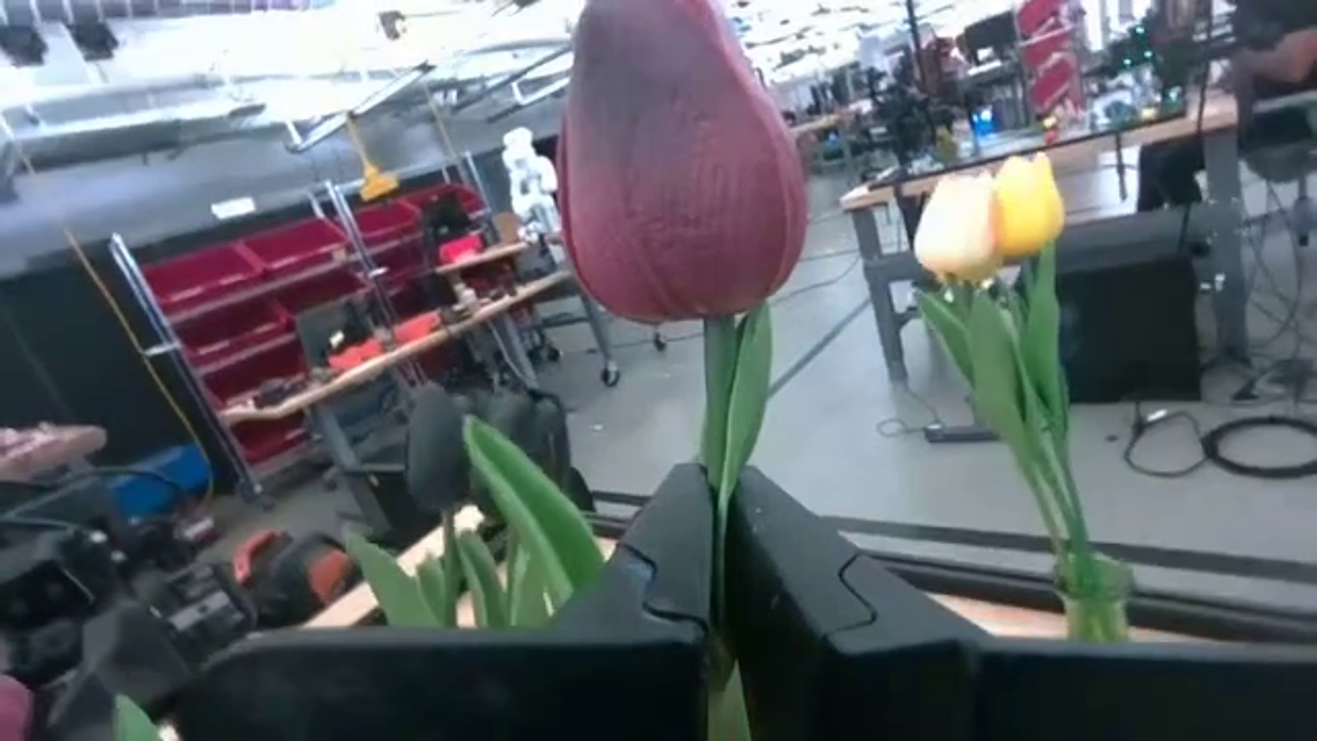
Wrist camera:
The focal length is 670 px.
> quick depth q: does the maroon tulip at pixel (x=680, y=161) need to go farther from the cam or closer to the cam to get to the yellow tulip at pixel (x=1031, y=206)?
farther
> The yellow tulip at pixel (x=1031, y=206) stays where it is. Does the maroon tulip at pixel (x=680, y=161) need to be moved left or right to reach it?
right
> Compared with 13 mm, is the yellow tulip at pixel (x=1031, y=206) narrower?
No
